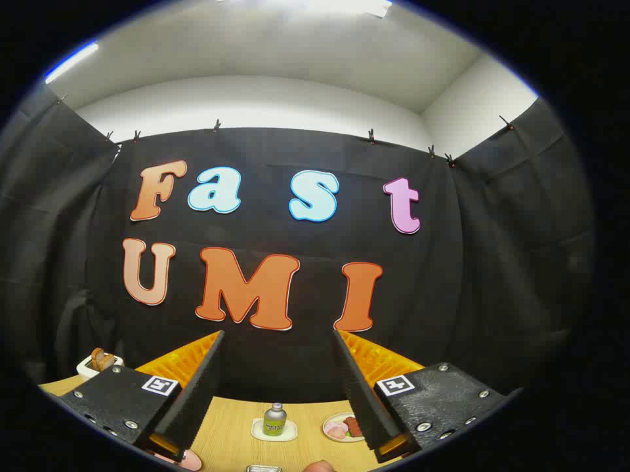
[request] From the camera's point of view, is the spot at pixel 119,282 more than 30 cm away?
a: No
b: Yes
[reply] b
[request] Find the distance between the spot at pixel 270,317 and the camera.
a: 172.4 cm
b: 108.1 cm
c: 67.8 cm
[reply] c
[request] How long would a straight line from the spot at pixel 229,203 to the spot at pixel 293,90 be?
a: 141.7 cm
b: 14.0 cm
c: 30.3 cm
d: 65.5 cm
[reply] a
